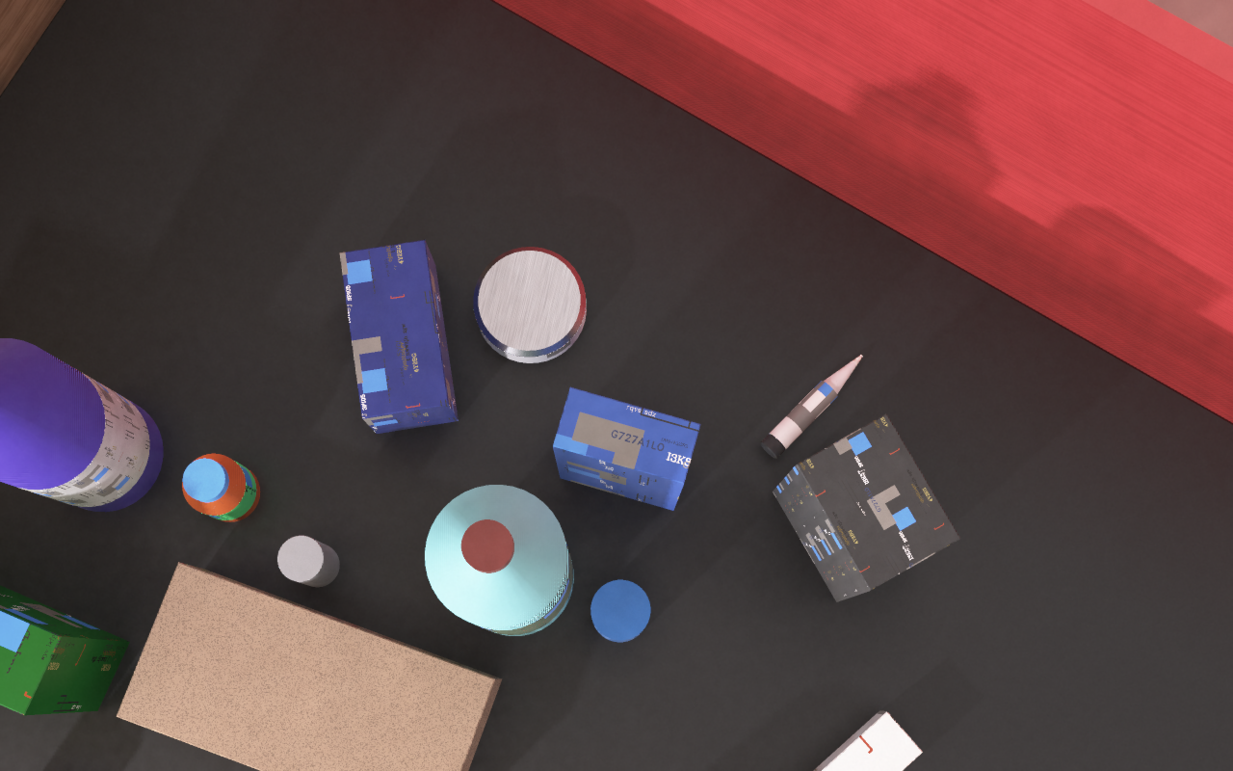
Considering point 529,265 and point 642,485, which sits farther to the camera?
point 529,265

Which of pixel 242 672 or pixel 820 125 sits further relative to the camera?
pixel 820 125

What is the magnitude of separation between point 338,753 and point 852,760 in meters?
0.366

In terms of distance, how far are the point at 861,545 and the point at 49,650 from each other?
0.534 meters

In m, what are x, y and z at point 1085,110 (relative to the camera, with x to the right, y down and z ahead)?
(0.314, -0.184, 1.165)

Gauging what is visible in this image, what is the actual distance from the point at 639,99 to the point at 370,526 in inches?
15.48

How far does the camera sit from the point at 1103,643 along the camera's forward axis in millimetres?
1300

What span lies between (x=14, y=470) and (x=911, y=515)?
0.573 metres

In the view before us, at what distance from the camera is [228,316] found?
133.9 cm

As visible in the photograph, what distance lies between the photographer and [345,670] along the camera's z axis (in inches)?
47.79

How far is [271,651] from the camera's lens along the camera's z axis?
1.216 m

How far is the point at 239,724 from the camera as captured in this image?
120.7cm

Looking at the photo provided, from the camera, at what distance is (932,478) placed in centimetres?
132.0

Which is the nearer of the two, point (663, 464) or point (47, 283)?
point (663, 464)

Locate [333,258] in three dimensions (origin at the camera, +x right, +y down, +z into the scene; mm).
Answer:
(-219, -98, 1347)

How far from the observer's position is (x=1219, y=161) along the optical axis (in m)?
1.125

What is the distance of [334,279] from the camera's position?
52.92 inches
